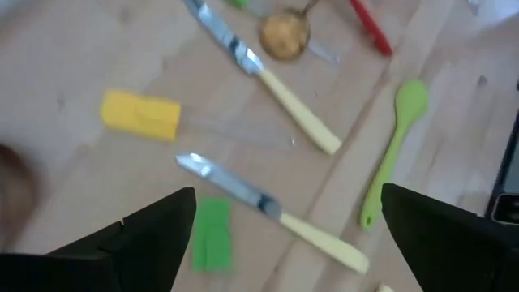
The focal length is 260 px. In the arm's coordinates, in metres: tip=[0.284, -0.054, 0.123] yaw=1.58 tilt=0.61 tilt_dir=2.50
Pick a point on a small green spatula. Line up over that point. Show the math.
Small green spatula: at (212, 242)
Where the gripper would land: (215, 188)
Gap right in the image ~ -0.002 m
Gap up in the image ~ -0.046 m
Image right, in the arm's axes = (cos(yaw), sin(yaw)) = (cos(1.58), sin(1.58)) = (-0.009, 1.000)
Image up, in the arm's axes = (-sin(yaw), cos(yaw)) = (-1.000, -0.009)
Move = gap right * image right + gap up * image up = -0.002 * (-0.009, 1.000) + (-0.046) * (-1.000, -0.009) = (0.046, -0.002) m
Goal = tip + move = (0.284, -0.054) + (0.046, -0.002) = (0.330, -0.056) m
Distance to move = sqrt(0.046**2 + (-0.002)**2) = 0.046 m
Lined up before the move (within 0.02 m)? 0.046 >= 0.02, so no
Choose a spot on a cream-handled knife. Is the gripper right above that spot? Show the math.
Cream-handled knife: at (268, 212)
Where the gripper would land: (215, 188)
Gap right in the image ~ 0.047 m
Gap up in the image ~ -0.022 m
Image right, in the arm's axes = (cos(yaw), sin(yaw)) = (cos(1.58), sin(1.58)) = (-0.009, 1.000)
Image up, in the arm's axes = (-sin(yaw), cos(yaw)) = (-1.000, -0.009)
Move = gap right * image right + gap up * image up = 0.047 * (-0.009, 1.000) + (-0.022) * (-1.000, -0.009) = (0.022, 0.047) m
Goal = tip + move = (0.284, -0.054) + (0.022, 0.047) = (0.306, -0.007) m
Distance to move = sqrt(0.022**2 + 0.047**2) = 0.052 m
Lined up (within 0.02 m)? 0.052 >= 0.02, so no
